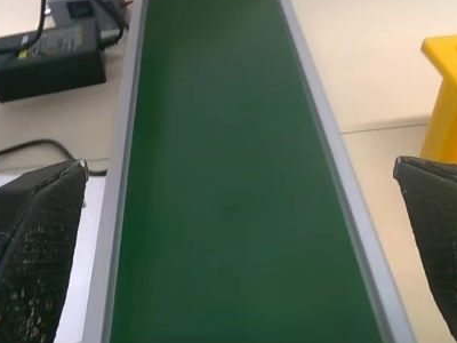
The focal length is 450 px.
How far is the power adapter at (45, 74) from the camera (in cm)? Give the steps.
Real size ≈ 4.3 cm
Edge pixels: (38, 40), (49, 93)
Apparent size = √((49 − 38)² + (93 − 40)²) = 54 px
Distance from the camera = focal length × real size / apparent size = 450 × 4.3 / 54 = 35.8 cm
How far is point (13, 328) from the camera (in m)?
0.064
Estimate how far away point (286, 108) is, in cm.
19.9
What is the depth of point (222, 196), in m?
0.165
